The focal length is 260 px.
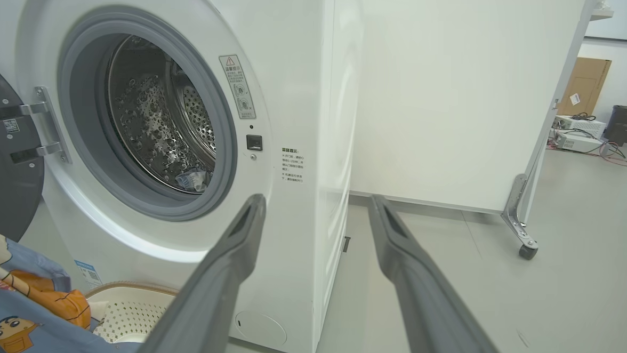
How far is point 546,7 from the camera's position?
765mm

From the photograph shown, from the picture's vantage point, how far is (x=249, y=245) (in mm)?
84

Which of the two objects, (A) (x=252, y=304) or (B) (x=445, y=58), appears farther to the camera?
(B) (x=445, y=58)

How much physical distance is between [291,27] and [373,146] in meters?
0.80

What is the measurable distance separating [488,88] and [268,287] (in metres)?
0.93

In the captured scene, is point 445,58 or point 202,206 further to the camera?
point 445,58

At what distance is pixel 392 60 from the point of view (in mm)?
919

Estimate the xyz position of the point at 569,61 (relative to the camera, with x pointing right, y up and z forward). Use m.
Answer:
(0.778, 0.352, 0.803)

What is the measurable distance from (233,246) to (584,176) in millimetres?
2404

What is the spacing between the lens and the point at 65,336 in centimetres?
31.8

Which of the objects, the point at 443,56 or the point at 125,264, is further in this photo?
the point at 443,56

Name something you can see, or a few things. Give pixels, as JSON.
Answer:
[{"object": "dark bin", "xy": [624, 122]}, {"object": "cardboard box", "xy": [585, 85]}]

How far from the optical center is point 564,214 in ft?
3.89

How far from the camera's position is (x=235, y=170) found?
0.40m

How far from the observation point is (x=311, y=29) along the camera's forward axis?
0.29m

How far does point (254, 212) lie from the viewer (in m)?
0.10

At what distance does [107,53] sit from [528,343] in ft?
3.45

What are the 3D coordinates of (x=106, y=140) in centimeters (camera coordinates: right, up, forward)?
(-41.6, 7.3, 50.6)
